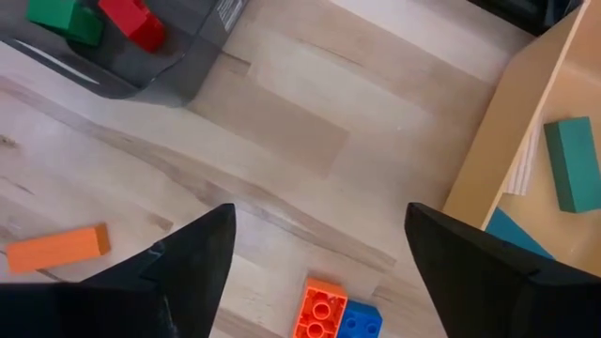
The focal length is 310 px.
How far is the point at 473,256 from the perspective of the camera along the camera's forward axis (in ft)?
0.237

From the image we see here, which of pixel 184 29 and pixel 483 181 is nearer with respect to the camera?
pixel 483 181

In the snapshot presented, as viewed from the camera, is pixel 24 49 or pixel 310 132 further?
pixel 310 132

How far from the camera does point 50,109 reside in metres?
0.249

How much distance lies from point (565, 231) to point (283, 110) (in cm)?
25.3

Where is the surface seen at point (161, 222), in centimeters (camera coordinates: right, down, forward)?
(-11.4, 4.5, 25.1)

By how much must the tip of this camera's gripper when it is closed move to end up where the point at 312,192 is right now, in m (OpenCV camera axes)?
(0.000, 0.002, 0.141)

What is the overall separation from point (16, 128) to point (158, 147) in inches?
4.68

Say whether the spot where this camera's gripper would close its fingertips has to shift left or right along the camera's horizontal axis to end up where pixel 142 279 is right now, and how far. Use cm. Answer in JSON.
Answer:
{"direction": "left", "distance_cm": 4.0}

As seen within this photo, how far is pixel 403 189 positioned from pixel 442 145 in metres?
0.049

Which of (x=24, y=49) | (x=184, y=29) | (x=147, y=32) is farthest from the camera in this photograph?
(x=184, y=29)

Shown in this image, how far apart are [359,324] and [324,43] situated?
0.223m

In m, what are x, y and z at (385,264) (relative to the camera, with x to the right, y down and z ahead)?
(0.071, 0.079, 0.251)

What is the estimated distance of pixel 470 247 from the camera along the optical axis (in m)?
0.073

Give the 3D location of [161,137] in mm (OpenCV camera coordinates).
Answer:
(-113, -25, 249)

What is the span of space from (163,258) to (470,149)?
0.253m

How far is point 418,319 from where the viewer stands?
0.252 metres

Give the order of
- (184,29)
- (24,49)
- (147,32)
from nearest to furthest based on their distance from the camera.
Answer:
(24,49) < (147,32) < (184,29)

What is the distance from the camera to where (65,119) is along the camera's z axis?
0.249m

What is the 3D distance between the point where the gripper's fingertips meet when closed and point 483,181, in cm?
13.7

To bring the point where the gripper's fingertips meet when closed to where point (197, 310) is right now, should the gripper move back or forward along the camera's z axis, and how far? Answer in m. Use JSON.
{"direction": "back", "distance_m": 0.035}

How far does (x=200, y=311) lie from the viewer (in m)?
0.076

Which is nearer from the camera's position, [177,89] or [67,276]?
[177,89]

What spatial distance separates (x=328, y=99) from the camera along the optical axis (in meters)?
0.249

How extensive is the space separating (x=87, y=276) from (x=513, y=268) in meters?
0.299

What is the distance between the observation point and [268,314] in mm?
252

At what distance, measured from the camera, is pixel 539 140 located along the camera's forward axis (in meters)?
0.245
